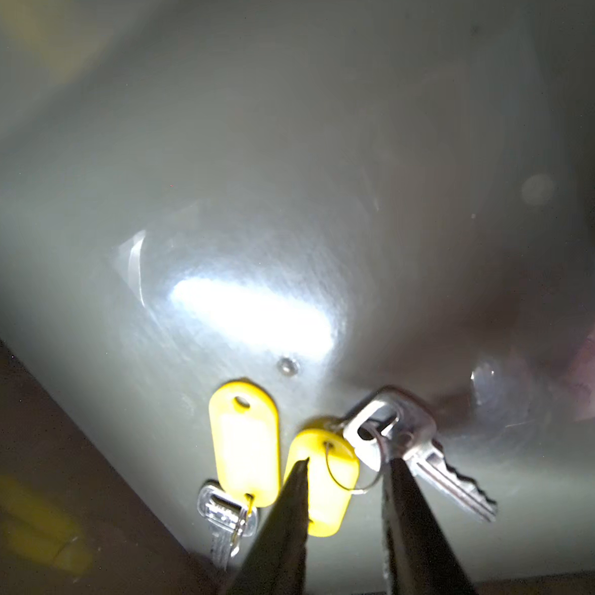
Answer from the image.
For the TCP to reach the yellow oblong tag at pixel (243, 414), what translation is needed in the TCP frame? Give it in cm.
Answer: 3.4 to the left, 0.7 up, 1.6 forward
